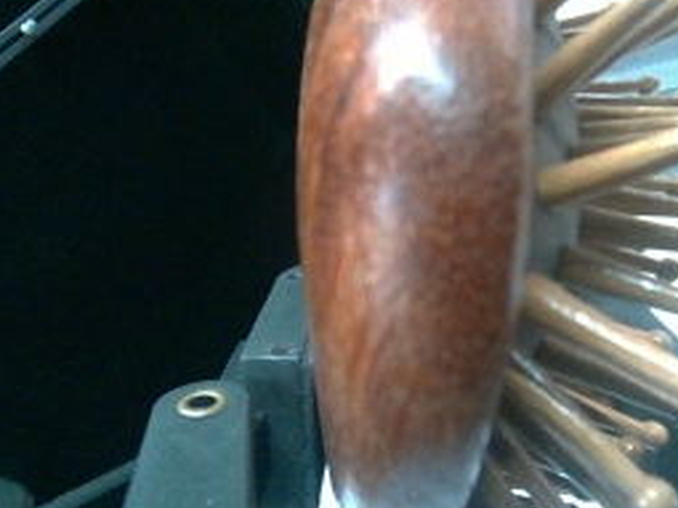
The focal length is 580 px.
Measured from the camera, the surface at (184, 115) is 1.24 m away.
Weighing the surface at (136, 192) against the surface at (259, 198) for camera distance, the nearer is the surface at (136, 192).
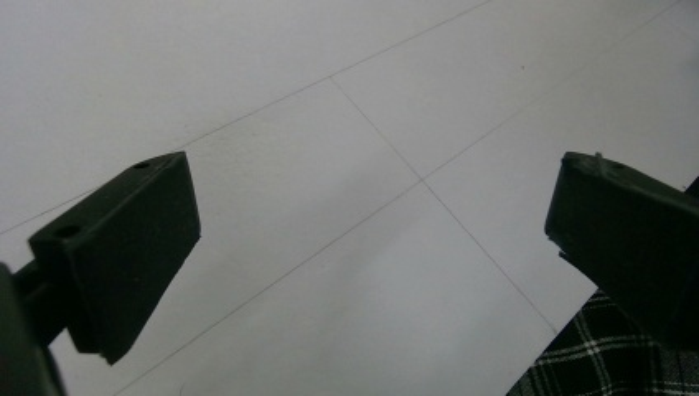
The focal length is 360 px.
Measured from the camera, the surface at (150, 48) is 0.22 m away.
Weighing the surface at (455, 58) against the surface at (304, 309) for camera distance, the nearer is the surface at (304, 309).
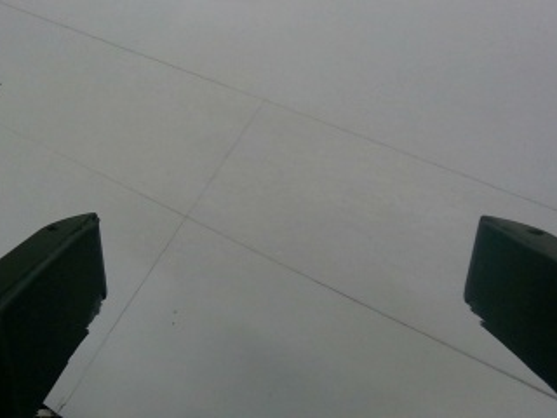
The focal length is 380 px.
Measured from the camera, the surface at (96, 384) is 0.17 m away.
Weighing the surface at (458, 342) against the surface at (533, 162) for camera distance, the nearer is the surface at (458, 342).
